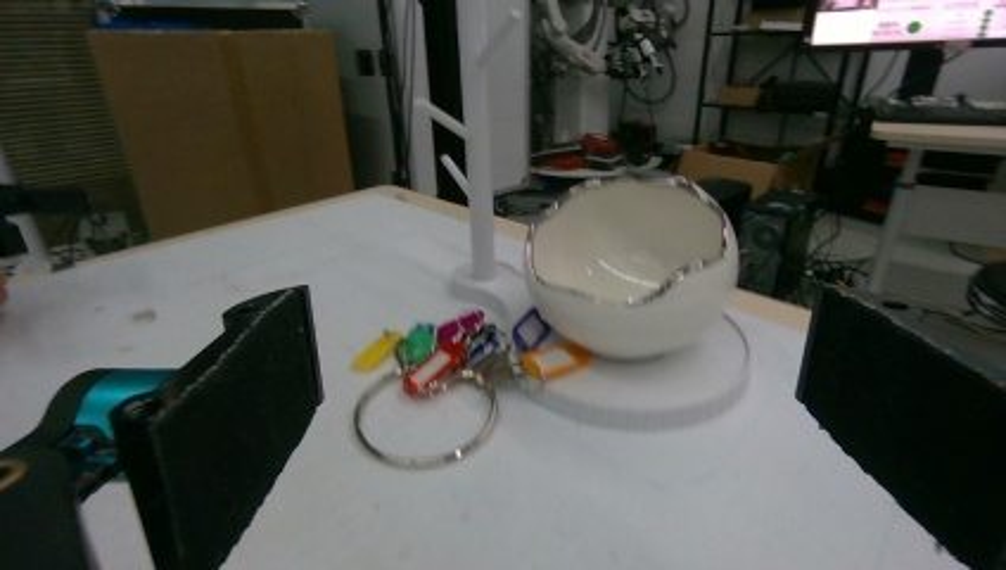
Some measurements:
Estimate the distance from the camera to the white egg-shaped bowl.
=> 37.5 cm
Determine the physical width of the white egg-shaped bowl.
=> 12.5 cm
